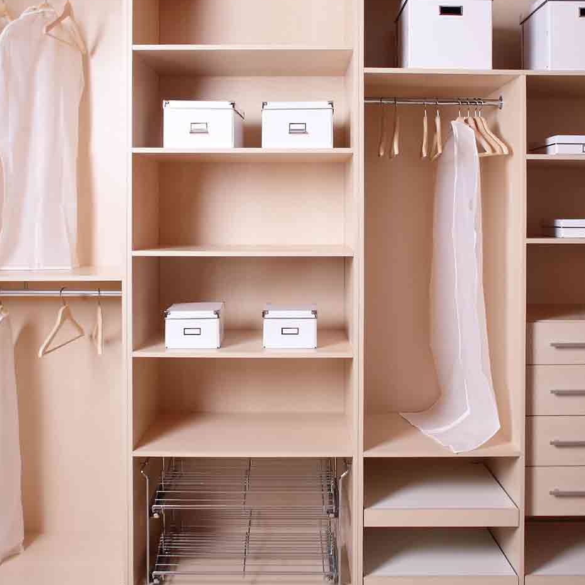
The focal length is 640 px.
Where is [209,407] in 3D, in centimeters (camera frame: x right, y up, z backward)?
(-38, -52, -295)

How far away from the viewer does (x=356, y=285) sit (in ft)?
8.03

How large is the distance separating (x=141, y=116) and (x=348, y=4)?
97cm

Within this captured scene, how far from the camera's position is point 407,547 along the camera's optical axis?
8.92 ft

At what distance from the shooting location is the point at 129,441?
246 cm

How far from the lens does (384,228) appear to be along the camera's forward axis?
2925 millimetres

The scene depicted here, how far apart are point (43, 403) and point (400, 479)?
1.63 meters

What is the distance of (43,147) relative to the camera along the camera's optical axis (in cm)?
261

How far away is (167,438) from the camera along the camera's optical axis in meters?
2.59

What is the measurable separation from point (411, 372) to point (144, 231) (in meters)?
1.35

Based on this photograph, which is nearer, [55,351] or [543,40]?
[543,40]

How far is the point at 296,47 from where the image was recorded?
94.1 inches

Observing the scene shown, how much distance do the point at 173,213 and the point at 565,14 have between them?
178 centimetres

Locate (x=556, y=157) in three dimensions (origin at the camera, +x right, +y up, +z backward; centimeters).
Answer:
(99, 51, -242)

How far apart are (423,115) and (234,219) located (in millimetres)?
971

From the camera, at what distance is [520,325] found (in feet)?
8.09

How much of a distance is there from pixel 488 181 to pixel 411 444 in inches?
45.1

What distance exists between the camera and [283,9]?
2.85 meters

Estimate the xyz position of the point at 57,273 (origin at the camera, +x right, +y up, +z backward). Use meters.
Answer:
(-0.94, 0.08, -2.57)

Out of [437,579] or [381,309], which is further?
[381,309]
